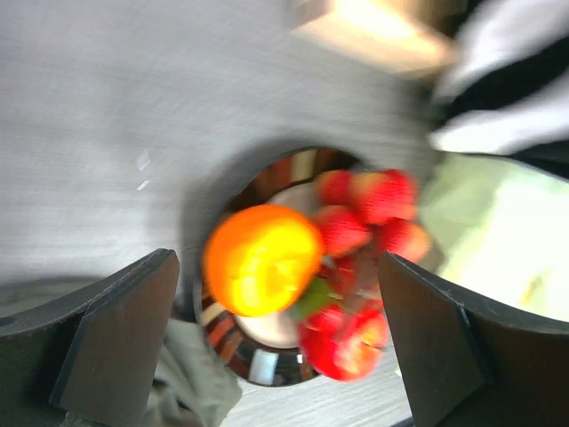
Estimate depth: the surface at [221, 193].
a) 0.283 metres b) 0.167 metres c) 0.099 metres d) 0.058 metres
a)
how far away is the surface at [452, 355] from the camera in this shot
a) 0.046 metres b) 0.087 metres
b)
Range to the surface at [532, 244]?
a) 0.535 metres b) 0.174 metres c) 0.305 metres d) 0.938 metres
c)
